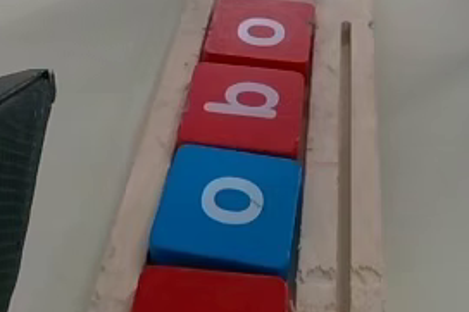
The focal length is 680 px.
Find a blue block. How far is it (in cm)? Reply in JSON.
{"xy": [230, 202], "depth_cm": 14.3}
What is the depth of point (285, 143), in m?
0.157
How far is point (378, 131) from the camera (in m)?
0.176
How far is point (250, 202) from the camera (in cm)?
14.3
